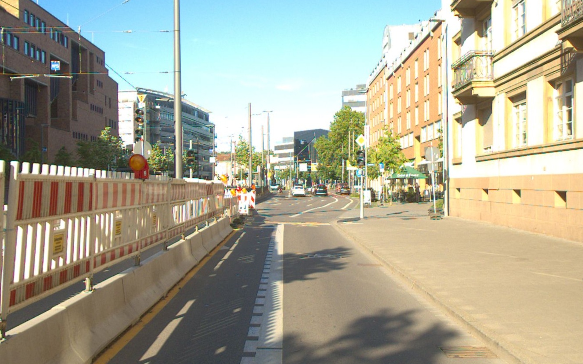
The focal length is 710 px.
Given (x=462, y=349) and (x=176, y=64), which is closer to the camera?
(x=462, y=349)

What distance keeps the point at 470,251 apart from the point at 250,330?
29.0 feet

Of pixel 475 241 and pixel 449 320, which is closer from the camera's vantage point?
pixel 449 320

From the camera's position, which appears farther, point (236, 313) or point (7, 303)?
point (236, 313)

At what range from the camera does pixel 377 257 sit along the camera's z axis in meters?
15.9

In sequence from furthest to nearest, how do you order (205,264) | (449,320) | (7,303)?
(205,264) > (449,320) > (7,303)

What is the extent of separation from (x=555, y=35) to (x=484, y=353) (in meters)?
14.0

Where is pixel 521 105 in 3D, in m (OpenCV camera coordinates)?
(7.22, -2.28, 22.29)

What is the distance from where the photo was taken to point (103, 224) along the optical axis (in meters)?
7.17

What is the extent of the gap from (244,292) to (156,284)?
141 centimetres

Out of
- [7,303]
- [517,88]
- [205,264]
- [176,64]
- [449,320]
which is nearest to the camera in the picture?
[7,303]

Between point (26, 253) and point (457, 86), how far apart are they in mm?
23795

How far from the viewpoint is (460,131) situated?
30474 mm

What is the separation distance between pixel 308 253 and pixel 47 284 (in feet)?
37.1

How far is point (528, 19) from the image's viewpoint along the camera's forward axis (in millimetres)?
20859

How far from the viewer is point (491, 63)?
2584 centimetres

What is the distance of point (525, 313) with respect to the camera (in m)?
8.15

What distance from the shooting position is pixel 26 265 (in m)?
4.92

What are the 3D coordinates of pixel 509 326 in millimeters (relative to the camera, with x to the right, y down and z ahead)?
(2317, 1467, 7544)

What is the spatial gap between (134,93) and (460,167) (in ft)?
44.3

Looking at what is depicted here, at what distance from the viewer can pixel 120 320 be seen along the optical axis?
7.29 meters

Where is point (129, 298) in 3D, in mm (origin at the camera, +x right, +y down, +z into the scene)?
(-1802, 1238, 7945)

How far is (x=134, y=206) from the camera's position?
8415mm
